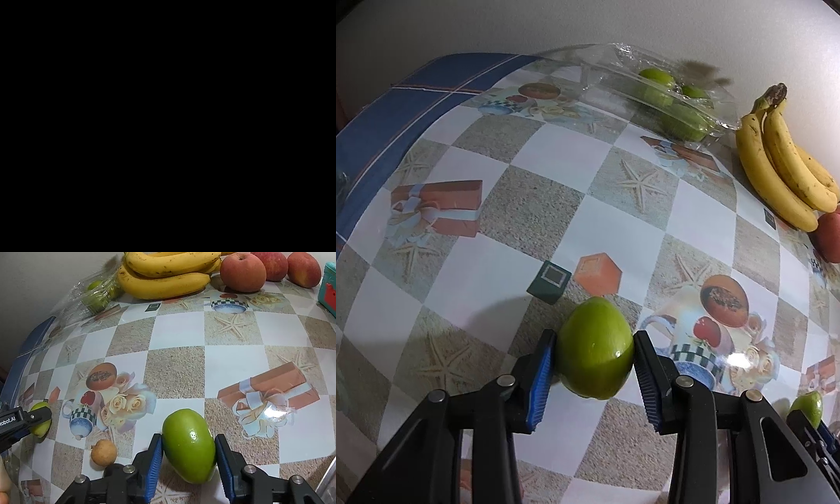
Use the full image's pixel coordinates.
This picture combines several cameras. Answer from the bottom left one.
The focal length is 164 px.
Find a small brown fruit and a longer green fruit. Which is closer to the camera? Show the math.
Small brown fruit: at (104, 452), depth ≈ 12.7 cm
Longer green fruit: at (188, 449), depth ≈ 9.8 cm
Depths: 9.8 < 12.7
Answer: longer green fruit
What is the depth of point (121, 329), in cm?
21.8
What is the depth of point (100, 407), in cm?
17.2
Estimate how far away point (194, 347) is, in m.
0.177
